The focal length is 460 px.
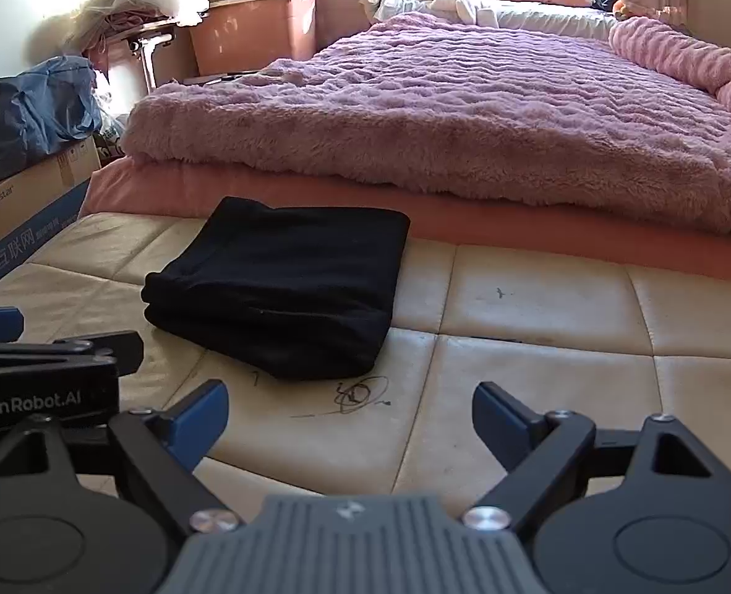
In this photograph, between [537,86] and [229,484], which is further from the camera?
[537,86]

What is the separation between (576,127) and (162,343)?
553 millimetres

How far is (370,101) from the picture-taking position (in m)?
0.605

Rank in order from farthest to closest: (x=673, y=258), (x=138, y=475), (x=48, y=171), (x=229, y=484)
(x=48, y=171)
(x=673, y=258)
(x=229, y=484)
(x=138, y=475)

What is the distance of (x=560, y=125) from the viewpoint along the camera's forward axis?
1.721ft

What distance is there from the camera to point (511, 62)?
1096 millimetres

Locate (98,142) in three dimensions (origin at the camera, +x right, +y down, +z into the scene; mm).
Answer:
(-951, -543, 1362)

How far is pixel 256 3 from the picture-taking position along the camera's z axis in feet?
5.335

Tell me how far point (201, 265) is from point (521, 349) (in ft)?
1.116

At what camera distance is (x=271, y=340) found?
37.9 centimetres

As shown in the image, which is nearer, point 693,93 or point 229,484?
point 229,484

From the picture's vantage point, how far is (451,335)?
0.395m

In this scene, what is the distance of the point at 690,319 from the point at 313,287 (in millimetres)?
374

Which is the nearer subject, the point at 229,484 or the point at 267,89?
the point at 229,484

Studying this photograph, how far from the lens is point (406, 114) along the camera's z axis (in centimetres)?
54.7

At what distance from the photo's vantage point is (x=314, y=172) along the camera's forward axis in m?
0.601

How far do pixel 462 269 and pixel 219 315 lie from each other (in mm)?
244

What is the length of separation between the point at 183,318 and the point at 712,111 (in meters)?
1.229

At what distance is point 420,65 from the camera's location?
1.046 meters

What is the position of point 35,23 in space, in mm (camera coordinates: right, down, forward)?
(-1170, -959, 1089)

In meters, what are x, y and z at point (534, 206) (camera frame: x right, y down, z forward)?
(0.200, -0.106, 0.511)

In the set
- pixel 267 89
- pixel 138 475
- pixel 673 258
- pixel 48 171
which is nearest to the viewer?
pixel 138 475

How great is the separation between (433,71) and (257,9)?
1.151m
